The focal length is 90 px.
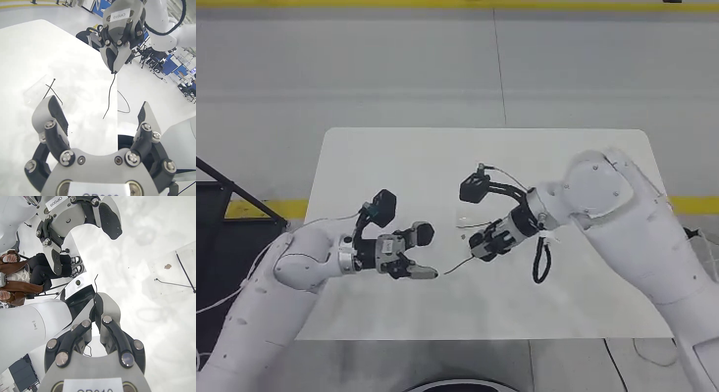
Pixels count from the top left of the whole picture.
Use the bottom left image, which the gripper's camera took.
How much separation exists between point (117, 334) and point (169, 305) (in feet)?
0.73

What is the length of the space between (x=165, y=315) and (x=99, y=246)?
297 mm

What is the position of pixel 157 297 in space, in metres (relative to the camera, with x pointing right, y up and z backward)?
(0.158, -0.010, -0.233)

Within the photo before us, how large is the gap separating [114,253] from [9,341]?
1.509ft

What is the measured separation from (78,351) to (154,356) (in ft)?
1.01

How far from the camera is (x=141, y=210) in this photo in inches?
8.13

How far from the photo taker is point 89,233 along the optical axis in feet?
1.05

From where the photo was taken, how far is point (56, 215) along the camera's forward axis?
121 mm

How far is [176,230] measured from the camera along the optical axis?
176mm

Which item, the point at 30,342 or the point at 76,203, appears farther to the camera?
the point at 30,342

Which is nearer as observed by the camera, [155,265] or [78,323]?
[78,323]

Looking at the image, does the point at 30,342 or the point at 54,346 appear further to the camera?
the point at 30,342

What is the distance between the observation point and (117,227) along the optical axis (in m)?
0.11

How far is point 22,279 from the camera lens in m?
0.96

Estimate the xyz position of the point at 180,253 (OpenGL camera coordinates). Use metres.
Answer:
(0.185, 0.090, -0.183)

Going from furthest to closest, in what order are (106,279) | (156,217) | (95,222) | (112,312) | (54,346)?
1. (106,279)
2. (156,217)
3. (95,222)
4. (112,312)
5. (54,346)

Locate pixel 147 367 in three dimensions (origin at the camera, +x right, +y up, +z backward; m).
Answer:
(0.165, -0.248, -0.288)

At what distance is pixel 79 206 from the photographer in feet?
0.38

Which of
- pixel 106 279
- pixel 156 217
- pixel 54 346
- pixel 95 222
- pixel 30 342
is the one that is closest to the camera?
pixel 54 346

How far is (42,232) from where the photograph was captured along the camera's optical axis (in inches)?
5.22

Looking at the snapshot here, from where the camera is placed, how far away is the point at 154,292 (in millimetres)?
234

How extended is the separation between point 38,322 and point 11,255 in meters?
0.97

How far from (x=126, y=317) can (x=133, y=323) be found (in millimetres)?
27
